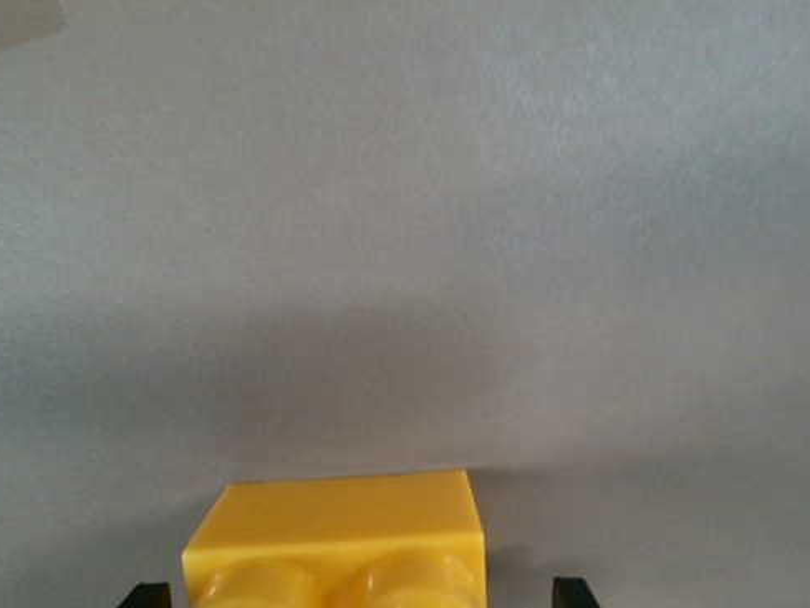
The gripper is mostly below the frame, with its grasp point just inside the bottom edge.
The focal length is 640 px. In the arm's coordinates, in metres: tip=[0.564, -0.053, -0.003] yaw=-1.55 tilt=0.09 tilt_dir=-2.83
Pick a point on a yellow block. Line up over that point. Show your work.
Yellow block: at (342, 603)
Spot straight below the gripper: (365, 592)
Error right in the picture ≈ -0.003 m
Error up in the picture ≈ 0.015 m
Picture right, in the arm's axes = (cos(yaw), sin(yaw)) = (cos(-1.55), sin(-1.55)) = (0.021, -1.000)
Picture up, in the arm's axes = (-sin(yaw), cos(yaw)) = (1.000, 0.021)
Move = error right × picture right + error up × picture up = -0.003 × (0.021, -1.000) + 0.015 × (1.000, 0.021) = (0.015, 0.003) m
New position = tip + move = (0.564, -0.053) + (0.015, 0.003) = (0.579, -0.050) m
Length of the move = √(0.015² + 0.003²) = 0.015 m
Lined up before moving (within 0.02 m)? 0.015 < 0.02, so yes
